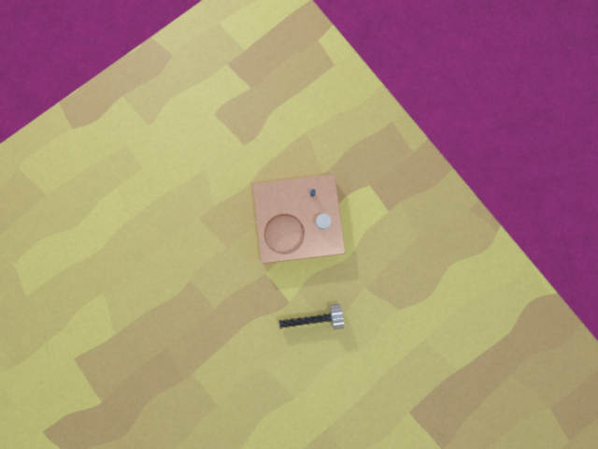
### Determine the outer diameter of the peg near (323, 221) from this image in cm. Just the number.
1.4

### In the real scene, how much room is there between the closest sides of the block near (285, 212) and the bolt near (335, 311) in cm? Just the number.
4.8

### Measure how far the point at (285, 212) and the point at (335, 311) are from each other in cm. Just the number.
10.7

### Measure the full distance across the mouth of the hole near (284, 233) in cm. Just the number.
4.0

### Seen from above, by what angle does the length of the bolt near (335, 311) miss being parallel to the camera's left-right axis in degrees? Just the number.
8

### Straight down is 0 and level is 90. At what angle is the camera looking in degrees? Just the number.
6

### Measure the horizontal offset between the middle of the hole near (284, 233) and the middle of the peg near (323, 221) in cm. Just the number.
3.9

